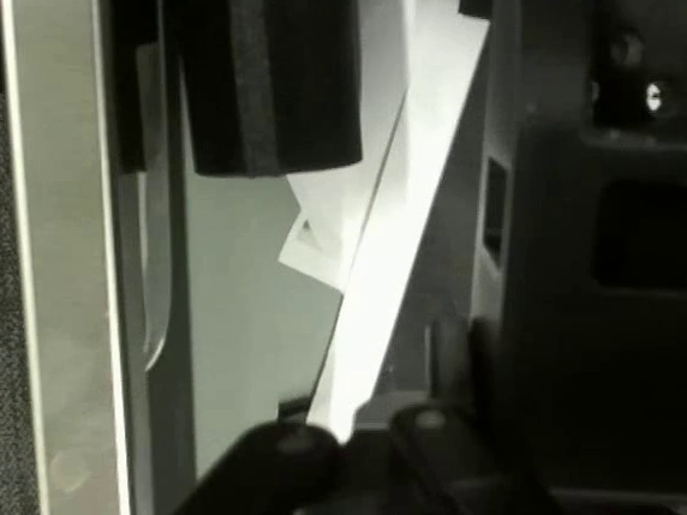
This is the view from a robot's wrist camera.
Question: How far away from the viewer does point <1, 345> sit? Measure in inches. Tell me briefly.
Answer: 40.4 in or so.

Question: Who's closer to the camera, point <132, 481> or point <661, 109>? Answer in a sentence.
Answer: Point <661, 109> is closest.

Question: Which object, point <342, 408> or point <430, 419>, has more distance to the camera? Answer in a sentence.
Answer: It would be point <342, 408>.

